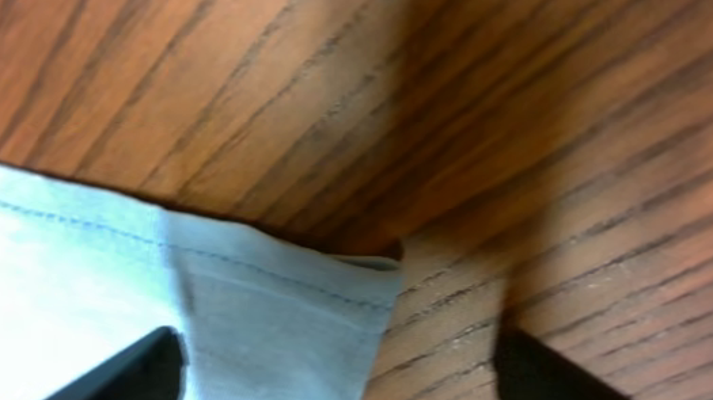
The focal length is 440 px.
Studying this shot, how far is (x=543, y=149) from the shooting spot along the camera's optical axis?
3.17 inches

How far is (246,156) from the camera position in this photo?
3.48 inches

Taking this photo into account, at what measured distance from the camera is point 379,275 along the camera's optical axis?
95mm

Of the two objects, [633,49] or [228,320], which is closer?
[633,49]

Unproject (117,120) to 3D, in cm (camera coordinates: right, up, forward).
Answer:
(-5.0, 1.7, 8.9)

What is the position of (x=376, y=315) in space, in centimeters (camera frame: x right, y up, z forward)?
(0.4, -2.6, 9.9)

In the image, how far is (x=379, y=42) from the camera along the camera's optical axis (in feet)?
0.252

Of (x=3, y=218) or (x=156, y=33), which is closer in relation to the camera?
(x=156, y=33)

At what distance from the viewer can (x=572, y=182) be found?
8.2cm

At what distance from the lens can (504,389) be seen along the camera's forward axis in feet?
0.302

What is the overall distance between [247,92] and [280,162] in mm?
15

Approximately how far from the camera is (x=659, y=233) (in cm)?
8.4

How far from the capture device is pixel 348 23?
76 millimetres

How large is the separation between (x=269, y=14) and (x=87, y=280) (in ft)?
0.259

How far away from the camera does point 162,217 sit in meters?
0.096

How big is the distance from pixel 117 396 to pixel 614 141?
93mm

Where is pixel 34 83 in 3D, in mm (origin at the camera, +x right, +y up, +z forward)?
(-67, 24, 88)

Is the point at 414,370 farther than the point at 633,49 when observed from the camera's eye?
Yes

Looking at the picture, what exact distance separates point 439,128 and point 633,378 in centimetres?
7.0

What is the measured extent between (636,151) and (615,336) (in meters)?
0.040

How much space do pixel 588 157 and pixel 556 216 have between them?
12mm
